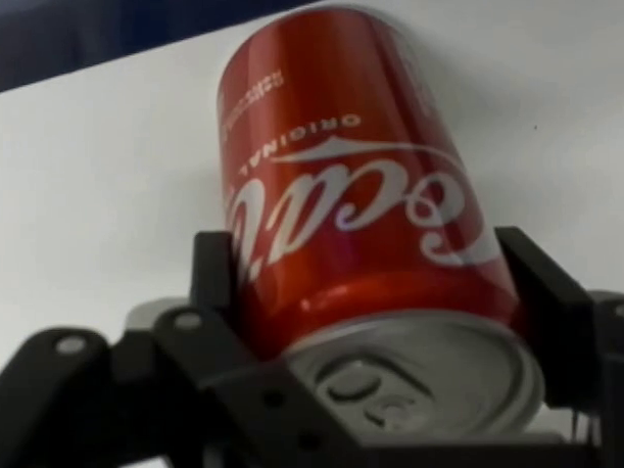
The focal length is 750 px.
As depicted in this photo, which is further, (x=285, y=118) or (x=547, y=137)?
(x=547, y=137)

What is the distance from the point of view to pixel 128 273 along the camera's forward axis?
231mm

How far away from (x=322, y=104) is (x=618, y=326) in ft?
0.23

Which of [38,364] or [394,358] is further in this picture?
[394,358]

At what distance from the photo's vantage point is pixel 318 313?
0.13 metres

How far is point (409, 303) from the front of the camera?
12.7 cm

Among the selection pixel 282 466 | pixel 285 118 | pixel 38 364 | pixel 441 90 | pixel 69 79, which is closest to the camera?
pixel 282 466

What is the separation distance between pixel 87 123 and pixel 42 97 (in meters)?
0.01

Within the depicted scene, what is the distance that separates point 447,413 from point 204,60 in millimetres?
105

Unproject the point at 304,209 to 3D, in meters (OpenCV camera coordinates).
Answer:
(-0.002, -0.005, 0.141)

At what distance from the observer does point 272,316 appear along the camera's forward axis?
5.18 inches

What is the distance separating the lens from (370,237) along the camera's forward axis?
134mm

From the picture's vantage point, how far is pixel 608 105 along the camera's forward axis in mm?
241

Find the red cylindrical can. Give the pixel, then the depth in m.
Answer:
(342, 157), 0.147 m

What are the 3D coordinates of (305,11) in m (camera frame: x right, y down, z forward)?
(-0.002, -0.055, 0.184)

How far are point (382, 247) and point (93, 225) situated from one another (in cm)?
11.4

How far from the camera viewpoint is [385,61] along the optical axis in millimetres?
174

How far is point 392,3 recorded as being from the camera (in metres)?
0.20
